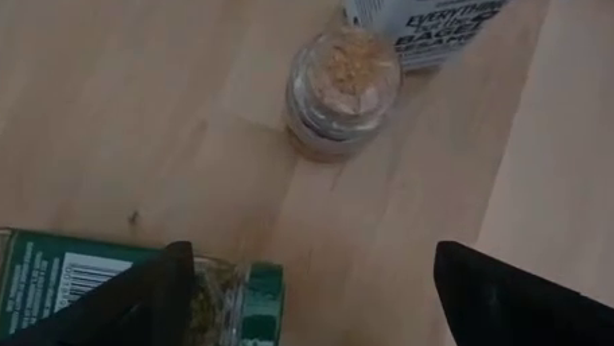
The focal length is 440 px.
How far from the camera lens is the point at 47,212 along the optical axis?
17.9cm

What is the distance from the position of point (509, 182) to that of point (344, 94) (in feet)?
0.332

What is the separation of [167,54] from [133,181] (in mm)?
59

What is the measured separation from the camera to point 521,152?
19.8cm

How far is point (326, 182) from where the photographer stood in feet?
0.623

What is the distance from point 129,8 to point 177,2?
0.072 ft

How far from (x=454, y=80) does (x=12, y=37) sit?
0.660 feet

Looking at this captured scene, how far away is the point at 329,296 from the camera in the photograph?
0.182m

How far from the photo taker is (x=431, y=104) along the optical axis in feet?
0.652

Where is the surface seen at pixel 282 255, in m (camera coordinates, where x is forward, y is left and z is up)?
(0.184, 0.011, -0.035)

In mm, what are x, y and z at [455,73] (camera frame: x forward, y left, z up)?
(202, -66, 45)

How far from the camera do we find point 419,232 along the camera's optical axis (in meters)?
0.189

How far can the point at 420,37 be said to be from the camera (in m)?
0.153

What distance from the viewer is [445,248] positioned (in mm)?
106

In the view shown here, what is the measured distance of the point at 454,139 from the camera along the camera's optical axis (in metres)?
0.197

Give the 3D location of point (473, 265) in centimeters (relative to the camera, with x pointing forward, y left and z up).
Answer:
(9.3, -3.4, -1.9)

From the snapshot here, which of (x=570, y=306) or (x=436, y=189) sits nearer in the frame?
(x=570, y=306)

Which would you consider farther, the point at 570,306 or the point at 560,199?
the point at 560,199

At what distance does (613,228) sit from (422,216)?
0.272 feet

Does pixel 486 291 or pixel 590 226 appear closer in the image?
pixel 486 291

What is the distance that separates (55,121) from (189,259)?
12.6 cm
